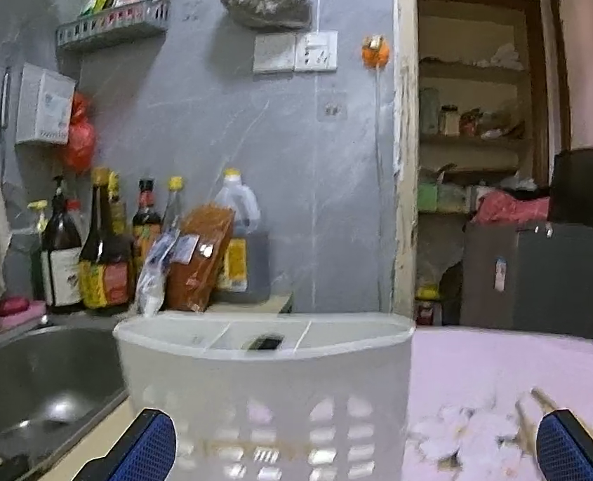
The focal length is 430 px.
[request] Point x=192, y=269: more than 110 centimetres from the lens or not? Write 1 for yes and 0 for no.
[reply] 0
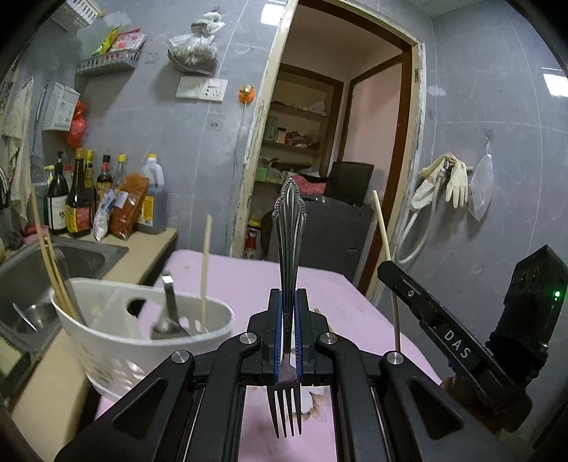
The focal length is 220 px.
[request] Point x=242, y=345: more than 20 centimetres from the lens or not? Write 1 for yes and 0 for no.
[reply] 0
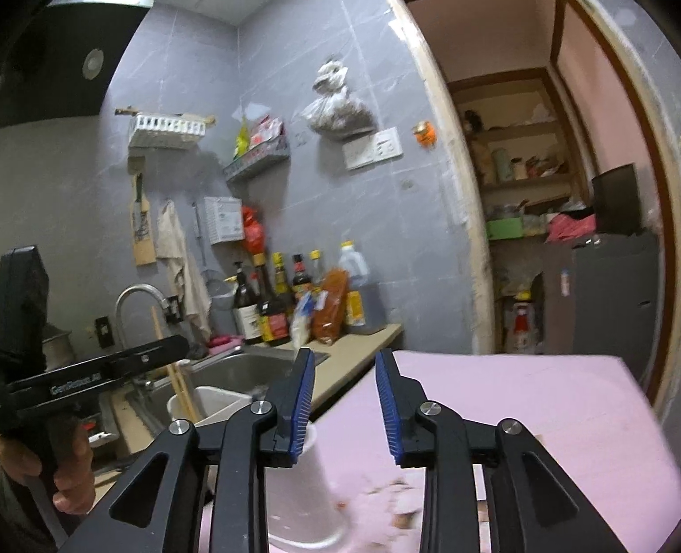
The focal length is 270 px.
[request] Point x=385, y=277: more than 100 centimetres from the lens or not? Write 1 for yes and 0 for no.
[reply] 0
